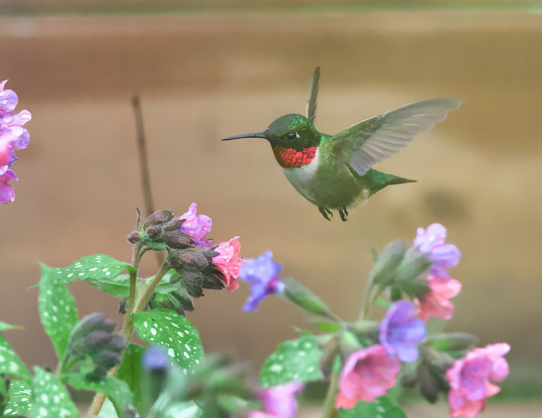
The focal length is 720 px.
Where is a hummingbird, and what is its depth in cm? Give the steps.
Location: (346, 151)
Endpoints: (222, 140), (464, 100)
Apparent size = sqrt((464 - 222)**2 + (140 - 100)**2) = 245 px
Real size ~ 9.3 cm
Distance = focal length * real size / apparent size = 720 * 9.3 / 245 = 27.3 cm
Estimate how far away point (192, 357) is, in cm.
24.5
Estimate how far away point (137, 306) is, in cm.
25.3
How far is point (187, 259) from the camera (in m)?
0.25
